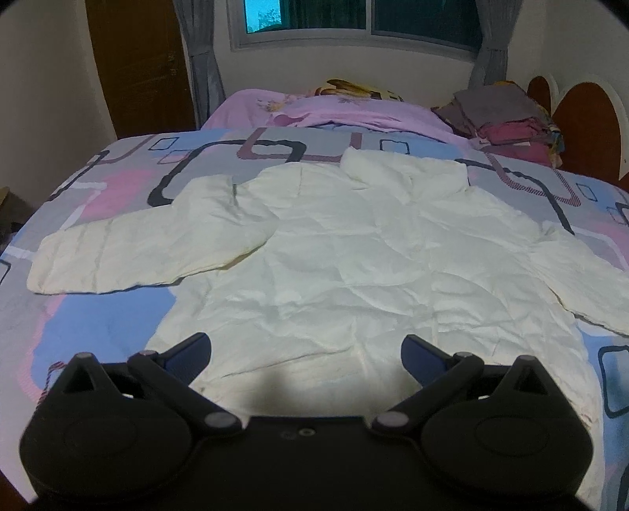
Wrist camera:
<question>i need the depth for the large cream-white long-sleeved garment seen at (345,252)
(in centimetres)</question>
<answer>Roughly 35.3 centimetres from the viewpoint.</answer>
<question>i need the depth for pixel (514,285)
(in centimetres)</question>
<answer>Roughly 29.9 centimetres from the viewpoint.</answer>
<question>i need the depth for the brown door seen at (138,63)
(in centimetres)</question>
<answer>Roughly 145.8 centimetres from the viewpoint.</answer>
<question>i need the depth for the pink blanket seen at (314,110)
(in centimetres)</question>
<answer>Roughly 76.0 centimetres from the viewpoint.</answer>
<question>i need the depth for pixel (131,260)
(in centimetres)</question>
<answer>Roughly 35.7 centimetres from the viewpoint.</answer>
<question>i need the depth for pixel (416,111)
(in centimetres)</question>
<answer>Roughly 80.1 centimetres from the viewpoint.</answer>
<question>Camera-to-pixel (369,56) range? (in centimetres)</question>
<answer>Maybe 143.7 centimetres.</answer>
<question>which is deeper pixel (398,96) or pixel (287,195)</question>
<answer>Pixel (398,96) is farther.</answer>
